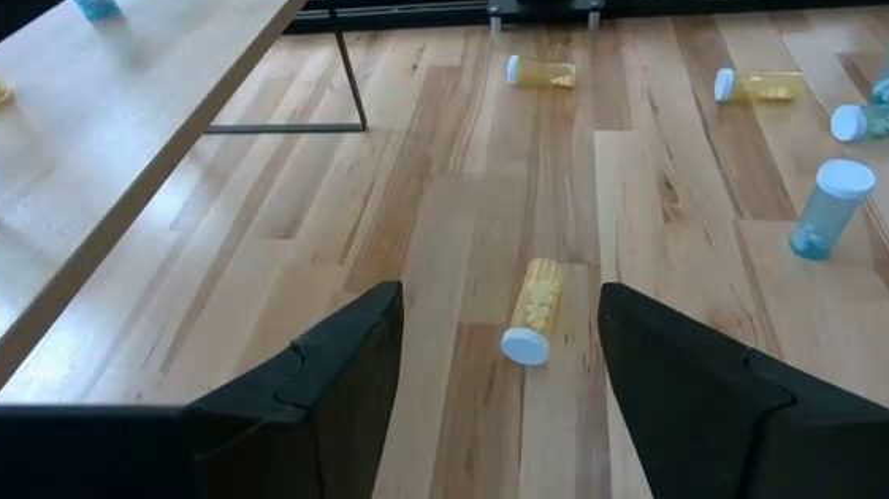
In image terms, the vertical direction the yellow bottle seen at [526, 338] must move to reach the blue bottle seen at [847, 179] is up.
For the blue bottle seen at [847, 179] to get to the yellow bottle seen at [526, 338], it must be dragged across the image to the left.
